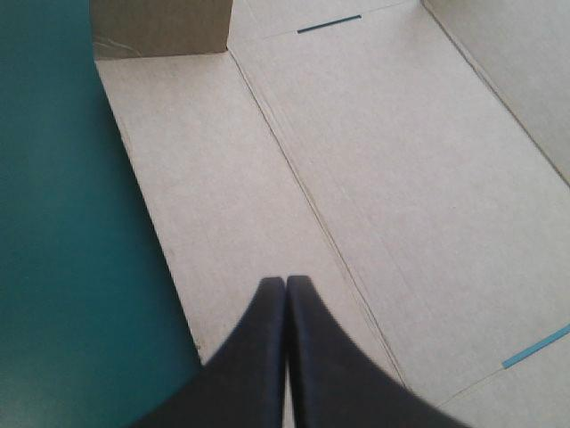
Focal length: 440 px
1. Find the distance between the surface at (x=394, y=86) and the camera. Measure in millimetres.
around 338 millimetres
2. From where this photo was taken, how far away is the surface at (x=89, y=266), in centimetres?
around 25.6 centimetres
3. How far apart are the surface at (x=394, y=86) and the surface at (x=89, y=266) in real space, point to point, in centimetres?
around 24.6 centimetres
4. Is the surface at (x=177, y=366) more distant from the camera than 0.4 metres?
no
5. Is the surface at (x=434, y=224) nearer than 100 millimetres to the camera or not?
no
